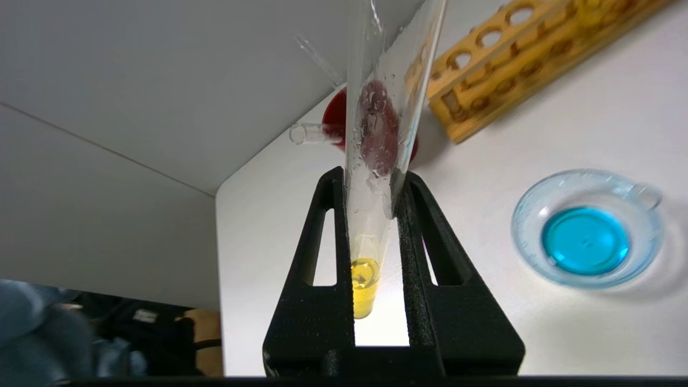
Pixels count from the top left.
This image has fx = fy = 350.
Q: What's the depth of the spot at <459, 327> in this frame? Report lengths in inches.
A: 2.8 in
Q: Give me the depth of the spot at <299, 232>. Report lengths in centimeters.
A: 47.6 cm
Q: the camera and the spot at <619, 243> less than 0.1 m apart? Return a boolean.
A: false
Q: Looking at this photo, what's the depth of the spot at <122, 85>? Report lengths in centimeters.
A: 46.2 cm
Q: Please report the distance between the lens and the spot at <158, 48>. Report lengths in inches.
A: 17.3 in
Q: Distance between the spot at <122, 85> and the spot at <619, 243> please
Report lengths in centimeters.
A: 57.4 cm
